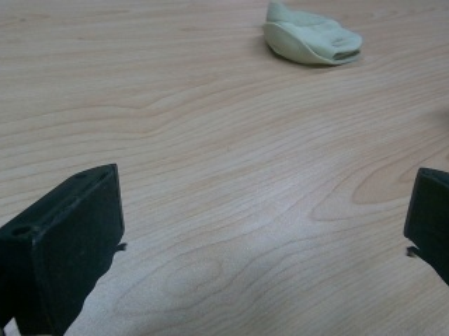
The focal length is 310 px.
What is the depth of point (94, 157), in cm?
16.5
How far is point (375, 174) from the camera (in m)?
0.183
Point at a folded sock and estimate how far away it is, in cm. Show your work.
Location: (313, 37)
Edge pixels: (264, 24), (357, 54)
Size in the image = sqrt((357 - 264)**2 + (54 - 24)**2) = 98 px
Real size ~ 9.2 cm
Depth = focal length * real size / size in the image = 310 * 9.2 / 98 = 29.1 cm
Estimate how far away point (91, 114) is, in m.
0.190
